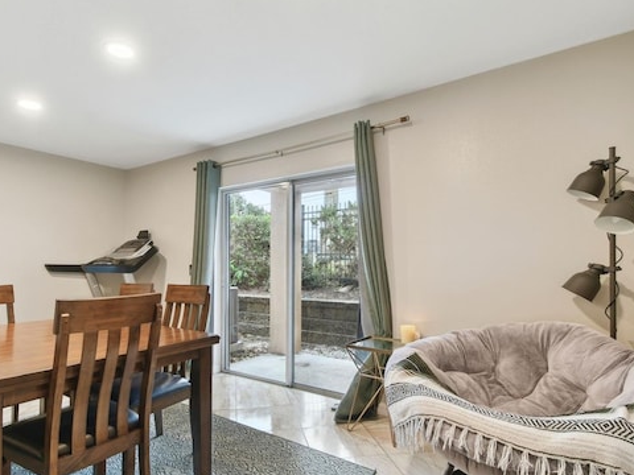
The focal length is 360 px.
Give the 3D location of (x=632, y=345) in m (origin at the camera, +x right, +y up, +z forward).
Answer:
(1.71, -0.59, 2.05)

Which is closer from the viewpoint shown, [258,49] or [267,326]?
[258,49]

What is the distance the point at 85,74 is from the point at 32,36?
0.44 m

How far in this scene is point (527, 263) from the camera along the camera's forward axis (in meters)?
2.35

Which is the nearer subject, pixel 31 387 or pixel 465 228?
pixel 31 387

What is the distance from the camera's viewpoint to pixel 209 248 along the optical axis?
3.87 metres

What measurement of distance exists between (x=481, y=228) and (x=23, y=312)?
4650mm

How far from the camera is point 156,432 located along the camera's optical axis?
2.36m

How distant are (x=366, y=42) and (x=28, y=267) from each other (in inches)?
165

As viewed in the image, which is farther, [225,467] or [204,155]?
[204,155]

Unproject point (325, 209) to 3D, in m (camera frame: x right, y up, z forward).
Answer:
(0.07, 0.26, 3.45)

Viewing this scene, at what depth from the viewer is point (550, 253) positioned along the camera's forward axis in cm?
228

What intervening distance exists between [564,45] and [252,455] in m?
3.11

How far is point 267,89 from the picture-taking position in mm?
2740

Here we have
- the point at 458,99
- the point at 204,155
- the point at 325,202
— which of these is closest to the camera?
the point at 458,99

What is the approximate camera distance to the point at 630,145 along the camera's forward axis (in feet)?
6.97

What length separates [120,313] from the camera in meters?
1.41

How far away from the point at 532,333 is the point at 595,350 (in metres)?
0.29

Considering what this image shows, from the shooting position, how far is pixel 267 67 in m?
2.45

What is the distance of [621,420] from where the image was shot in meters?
1.16

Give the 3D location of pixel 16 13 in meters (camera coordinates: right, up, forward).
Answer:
(-1.56, 1.15, 1.85)

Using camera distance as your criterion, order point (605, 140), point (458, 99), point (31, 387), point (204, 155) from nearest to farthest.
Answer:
point (31, 387), point (605, 140), point (458, 99), point (204, 155)

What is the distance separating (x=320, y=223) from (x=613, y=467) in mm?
2653
